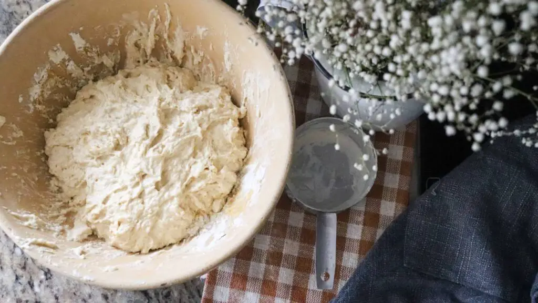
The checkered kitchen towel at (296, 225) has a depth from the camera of 0.686 m.
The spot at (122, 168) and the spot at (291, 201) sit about 0.166 m from each other.
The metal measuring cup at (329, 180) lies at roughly 0.684 m from the camera.
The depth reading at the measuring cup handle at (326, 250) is 0.660 m.
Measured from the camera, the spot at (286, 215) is 0.687 m away.
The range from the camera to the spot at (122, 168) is 0.658 m.
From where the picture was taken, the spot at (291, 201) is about 0.688 m away.
